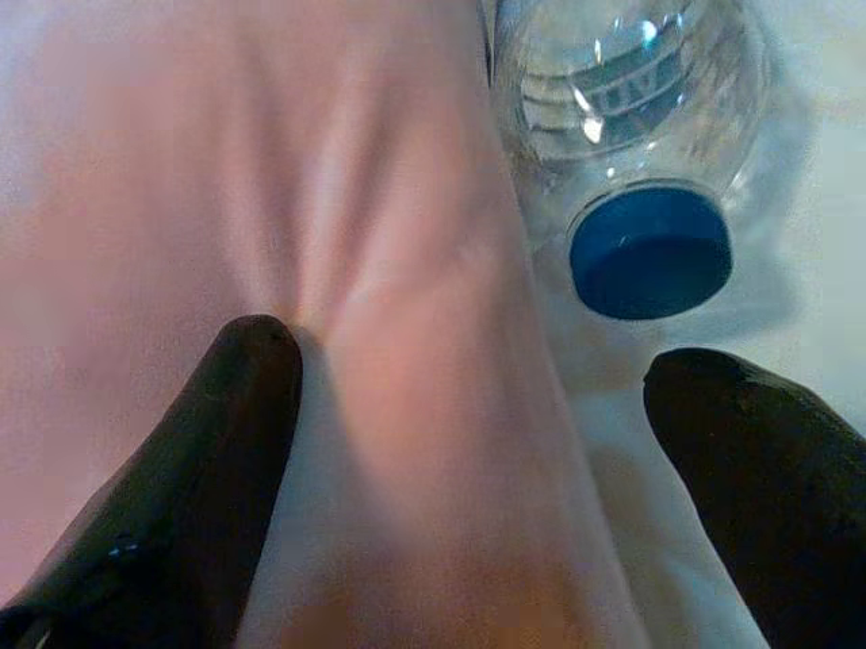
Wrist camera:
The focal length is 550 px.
Would the blue cap seen at [651, 249] make it through a 5 centimetres-wide passage? (Y/N)
Y
What is the depth value of the blue cap seen at [651, 249]? Answer in a sentence.
That's 10.8 centimetres.
